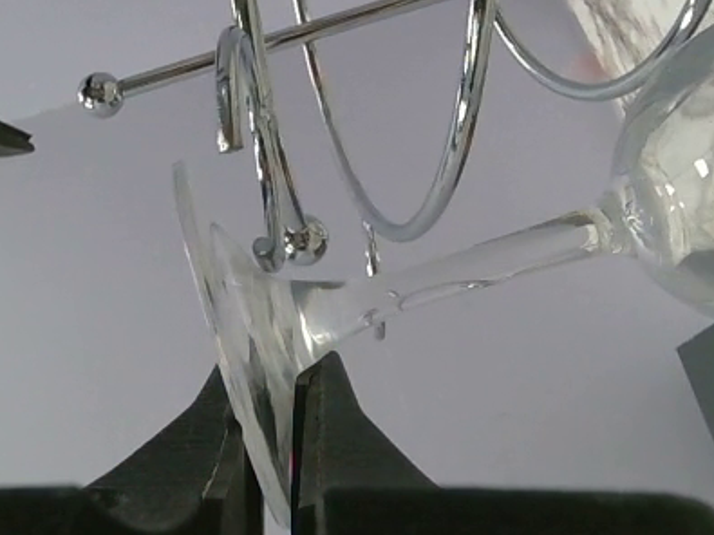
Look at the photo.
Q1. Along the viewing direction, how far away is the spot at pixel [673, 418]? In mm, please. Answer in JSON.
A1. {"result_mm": 504}

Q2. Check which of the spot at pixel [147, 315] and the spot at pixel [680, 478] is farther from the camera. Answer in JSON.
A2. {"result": "spot at pixel [147, 315]"}

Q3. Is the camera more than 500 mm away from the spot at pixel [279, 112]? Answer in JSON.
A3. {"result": true}

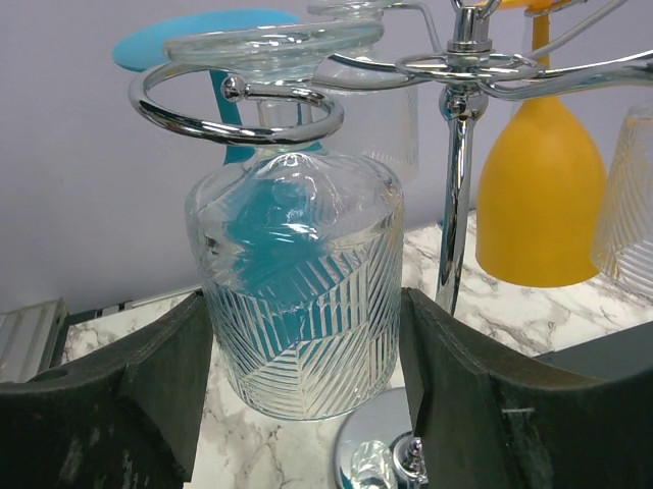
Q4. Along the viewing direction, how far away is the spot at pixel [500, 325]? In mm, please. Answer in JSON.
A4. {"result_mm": 469}

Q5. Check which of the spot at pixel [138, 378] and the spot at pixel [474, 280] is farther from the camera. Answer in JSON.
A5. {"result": "spot at pixel [474, 280]"}

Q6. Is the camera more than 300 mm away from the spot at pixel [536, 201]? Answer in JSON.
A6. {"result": false}

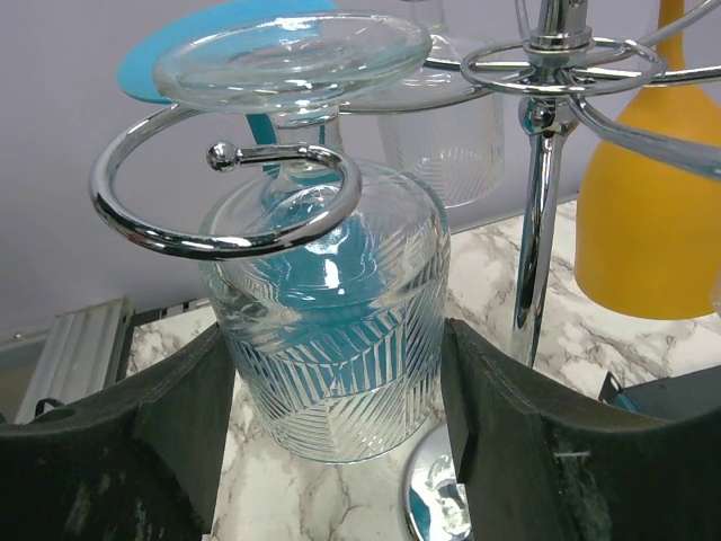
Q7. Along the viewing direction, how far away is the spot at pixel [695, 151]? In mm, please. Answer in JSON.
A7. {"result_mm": 62}

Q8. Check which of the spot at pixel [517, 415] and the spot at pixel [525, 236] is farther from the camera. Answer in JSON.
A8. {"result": "spot at pixel [525, 236]"}

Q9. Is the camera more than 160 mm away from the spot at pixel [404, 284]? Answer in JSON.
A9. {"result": false}

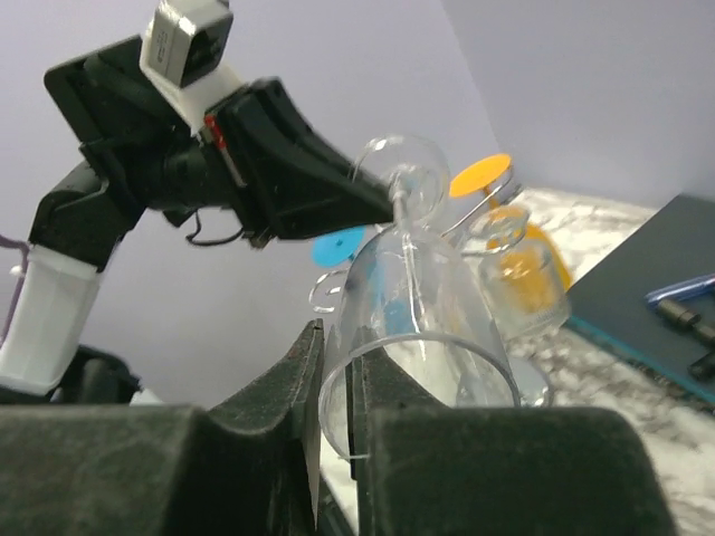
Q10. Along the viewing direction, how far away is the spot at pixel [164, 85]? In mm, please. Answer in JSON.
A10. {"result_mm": 263}

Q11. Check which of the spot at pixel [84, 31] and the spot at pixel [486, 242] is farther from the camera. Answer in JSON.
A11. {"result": "spot at pixel [84, 31]"}

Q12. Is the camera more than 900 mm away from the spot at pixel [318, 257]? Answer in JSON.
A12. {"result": false}

